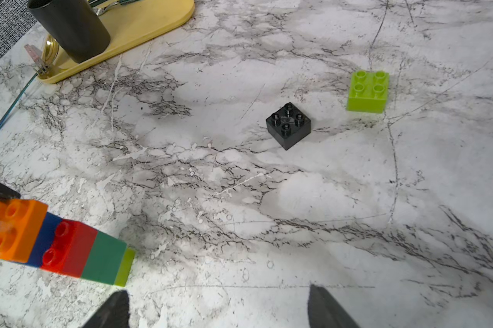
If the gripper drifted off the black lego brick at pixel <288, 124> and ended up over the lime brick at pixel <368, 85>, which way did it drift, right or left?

right

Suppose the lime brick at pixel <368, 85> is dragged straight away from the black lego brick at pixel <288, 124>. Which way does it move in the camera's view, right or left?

right

